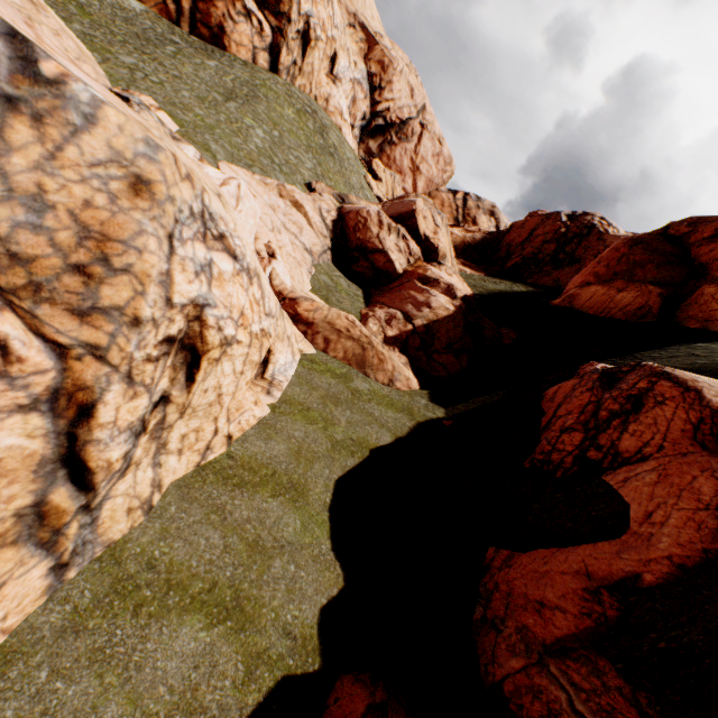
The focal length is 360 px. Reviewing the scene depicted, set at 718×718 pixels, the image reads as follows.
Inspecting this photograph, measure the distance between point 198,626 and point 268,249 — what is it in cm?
1426

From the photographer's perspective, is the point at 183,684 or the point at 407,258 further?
the point at 407,258

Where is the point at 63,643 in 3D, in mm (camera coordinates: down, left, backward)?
(4537, 4715, -5727)

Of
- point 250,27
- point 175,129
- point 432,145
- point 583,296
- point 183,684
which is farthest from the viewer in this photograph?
point 432,145

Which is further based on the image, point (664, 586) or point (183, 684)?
point (664, 586)

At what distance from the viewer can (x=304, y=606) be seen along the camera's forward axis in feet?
25.4

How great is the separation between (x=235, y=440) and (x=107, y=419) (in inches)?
180

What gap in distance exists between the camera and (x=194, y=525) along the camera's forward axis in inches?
314

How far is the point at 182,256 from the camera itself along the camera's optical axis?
22.0 ft

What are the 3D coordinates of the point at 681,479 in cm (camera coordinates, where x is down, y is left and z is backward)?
(289, -773, -861)

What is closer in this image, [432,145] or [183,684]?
[183,684]

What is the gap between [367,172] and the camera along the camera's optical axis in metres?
54.4

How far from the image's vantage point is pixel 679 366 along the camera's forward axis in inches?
538

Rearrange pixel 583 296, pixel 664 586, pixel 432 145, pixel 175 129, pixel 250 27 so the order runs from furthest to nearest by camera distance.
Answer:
1. pixel 432 145
2. pixel 250 27
3. pixel 583 296
4. pixel 175 129
5. pixel 664 586

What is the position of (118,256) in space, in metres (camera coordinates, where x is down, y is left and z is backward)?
(-1.66, 3.89, -5.81)

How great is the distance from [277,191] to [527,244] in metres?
33.2

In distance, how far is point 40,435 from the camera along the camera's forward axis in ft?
17.2

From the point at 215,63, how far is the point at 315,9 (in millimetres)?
16688

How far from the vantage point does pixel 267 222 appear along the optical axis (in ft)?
63.2

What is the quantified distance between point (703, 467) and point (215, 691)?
447 inches

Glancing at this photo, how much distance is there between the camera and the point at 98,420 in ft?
18.8

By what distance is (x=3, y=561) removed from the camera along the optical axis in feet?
17.3

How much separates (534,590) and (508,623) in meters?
0.93
